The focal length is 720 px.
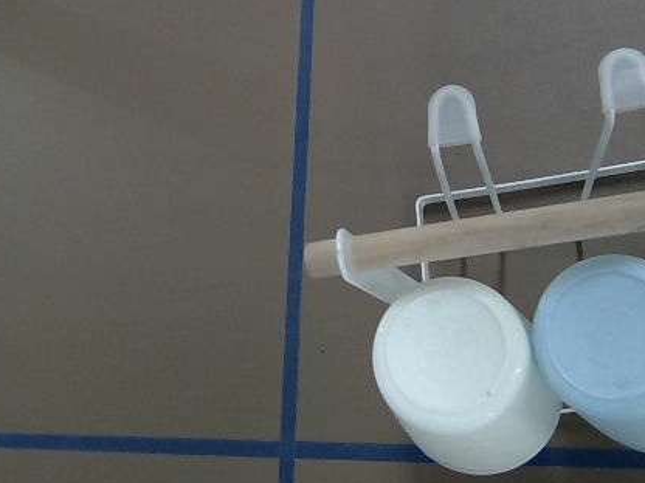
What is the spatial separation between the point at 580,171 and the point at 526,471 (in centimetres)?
17.1

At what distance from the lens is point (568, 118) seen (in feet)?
1.364

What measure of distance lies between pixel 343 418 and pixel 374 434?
0.021 metres

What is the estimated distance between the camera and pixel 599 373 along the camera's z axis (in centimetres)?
23.7

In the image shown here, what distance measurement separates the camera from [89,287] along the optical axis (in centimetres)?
51.2

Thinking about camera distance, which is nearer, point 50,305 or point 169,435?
point 169,435

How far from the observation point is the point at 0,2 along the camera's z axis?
59.9cm

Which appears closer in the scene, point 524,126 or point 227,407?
point 524,126

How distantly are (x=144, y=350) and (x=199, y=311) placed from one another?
0.045m

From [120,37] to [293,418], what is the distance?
1.028ft

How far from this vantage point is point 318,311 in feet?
1.474

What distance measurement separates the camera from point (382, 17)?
0.473 metres

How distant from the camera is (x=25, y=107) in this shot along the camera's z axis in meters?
0.567

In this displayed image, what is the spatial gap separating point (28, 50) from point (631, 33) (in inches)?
17.73

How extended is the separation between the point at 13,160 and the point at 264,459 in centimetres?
30.1

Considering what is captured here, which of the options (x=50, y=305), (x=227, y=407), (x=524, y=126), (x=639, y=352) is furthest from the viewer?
(x=50, y=305)

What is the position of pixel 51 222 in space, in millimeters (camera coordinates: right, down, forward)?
(-195, -15, 535)

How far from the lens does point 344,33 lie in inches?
18.92

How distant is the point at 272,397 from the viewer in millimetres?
449

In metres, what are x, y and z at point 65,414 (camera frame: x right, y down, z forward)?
(-0.169, 0.114, 0.498)

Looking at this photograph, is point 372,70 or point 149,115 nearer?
point 372,70

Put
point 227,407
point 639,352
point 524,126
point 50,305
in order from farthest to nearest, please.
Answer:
point 50,305, point 227,407, point 524,126, point 639,352

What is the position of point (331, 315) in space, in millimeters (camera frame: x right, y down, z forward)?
(6, 45, 446)
